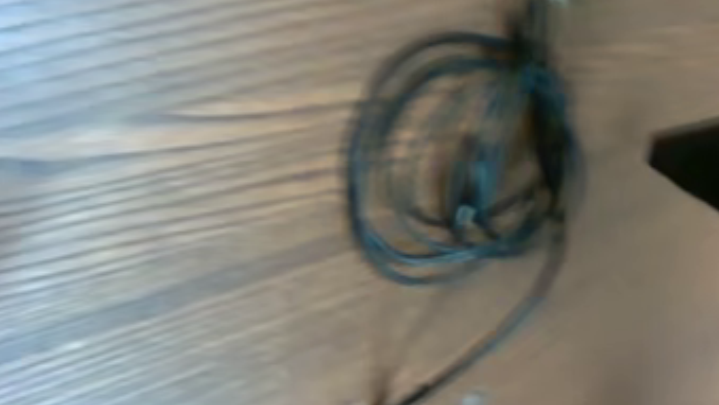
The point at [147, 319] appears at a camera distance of 12 inches.
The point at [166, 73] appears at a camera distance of 11 inches.
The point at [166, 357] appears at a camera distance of 12 inches.
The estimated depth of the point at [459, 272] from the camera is 16 inches.
